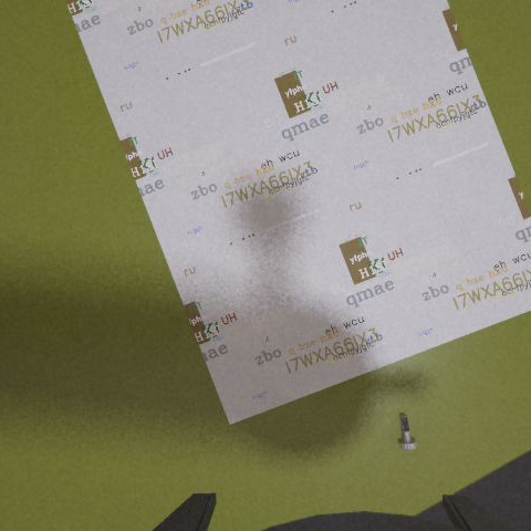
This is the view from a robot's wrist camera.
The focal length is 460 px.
Lining up with the sheet of paper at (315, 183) — what's the left/right and up/down move for the gripper, in inches? Return JSON. Count right and down as positive.
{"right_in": 0.0, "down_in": -4.9}

Is the bolt positioned to the left or right of the gripper in this frame? Return JSON.
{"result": "right"}

Along the approach axis only, how far from the fingertips to the bolt, in inches? Return JSON.
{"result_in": 4.4}

image from the wrist: is it up or down to get on the point at (66, 353)
Return JSON.
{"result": "up"}

How far ahead, along the approach direction, is the sheet of paper from the gripper fingers, in inches? Return JSON.
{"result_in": 4.8}

